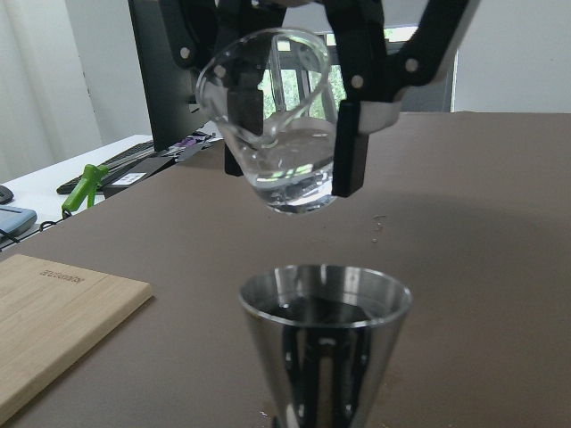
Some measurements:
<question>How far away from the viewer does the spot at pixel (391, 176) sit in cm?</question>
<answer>77.5 cm</answer>
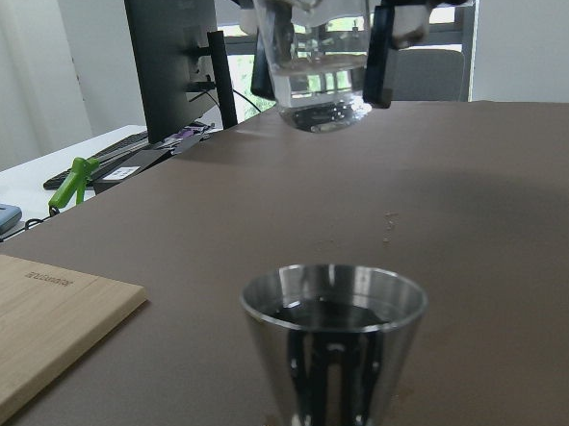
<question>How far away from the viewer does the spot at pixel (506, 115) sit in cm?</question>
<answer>104.2 cm</answer>
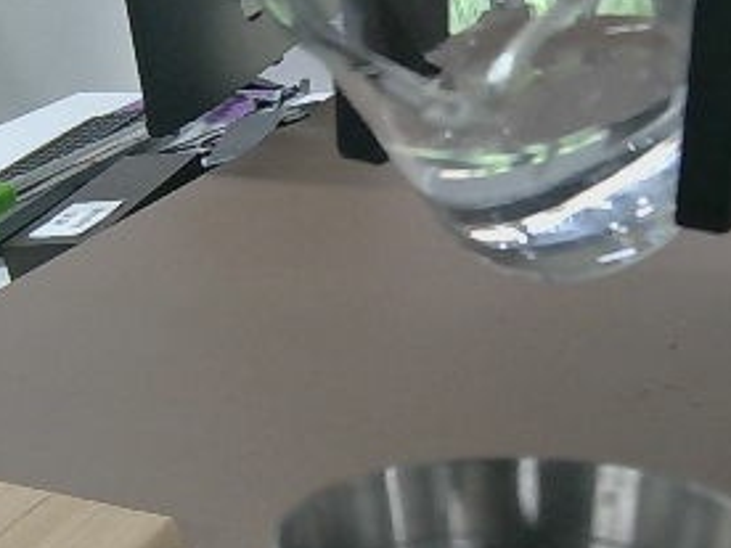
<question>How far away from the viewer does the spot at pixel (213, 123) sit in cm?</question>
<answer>133.4 cm</answer>
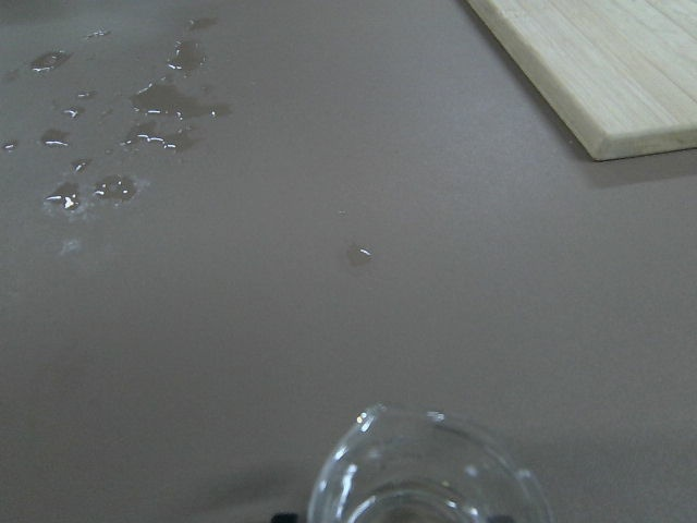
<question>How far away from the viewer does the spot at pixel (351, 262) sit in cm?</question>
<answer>22.9 cm</answer>
